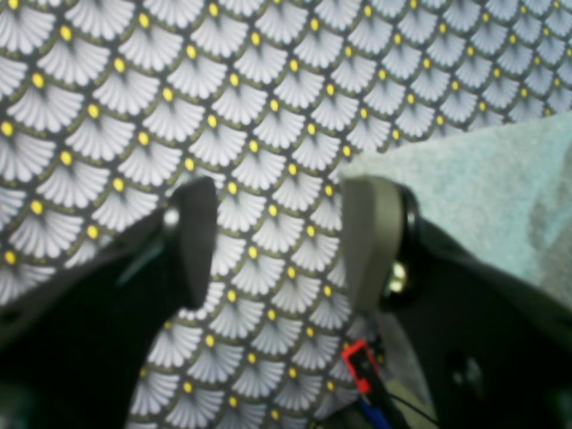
If I'm looking through this camera, how far away is pixel (434, 176)? Roughly is fine.
=> around 219 millimetres
What's the straight distance from pixel (330, 308) over to pixel (451, 319)? Roughly is fine.
=> around 137 millimetres
Compute the depth of pixel (160, 120) in camera coordinates. Roughly is fine.
=> around 178 millimetres
Estimate how far from the lens pixel (479, 231) is. Roughly is fine.
=> around 224 millimetres
